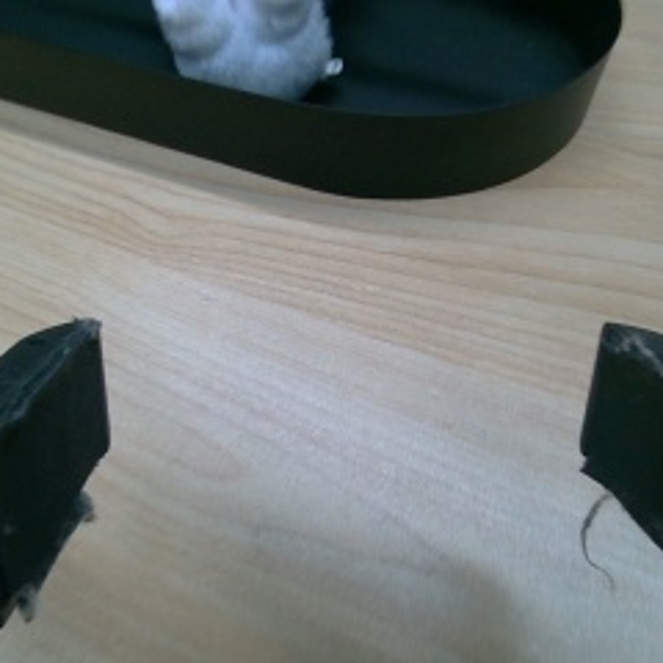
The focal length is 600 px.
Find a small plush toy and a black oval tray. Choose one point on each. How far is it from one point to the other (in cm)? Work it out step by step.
Small plush toy: at (252, 45), depth ≈ 19.1 cm
Black oval tray: at (501, 87), depth ≈ 22.3 cm
Gap across the image ≈ 9.0 cm
Depth gap = 22.3 - 19.1 = 3.2 cm
Total distance = √(gap across the image² + depth gap²) = √(9.0² + 3.2²) = 9.6 cm
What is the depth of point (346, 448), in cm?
13.6
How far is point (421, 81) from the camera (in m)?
0.227
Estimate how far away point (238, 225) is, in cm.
18.3
